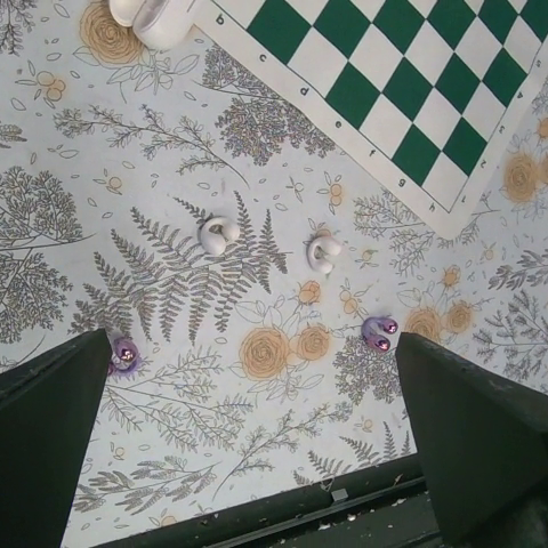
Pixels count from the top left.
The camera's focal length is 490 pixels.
<question>how far away is the white earbud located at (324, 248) from the gripper's fingertips in x, y and z? use inches and camera axes x right, y down, z forward, measuring from the fingertips.</question>
<answer>(2.0, -1.6, 8.5)</answer>
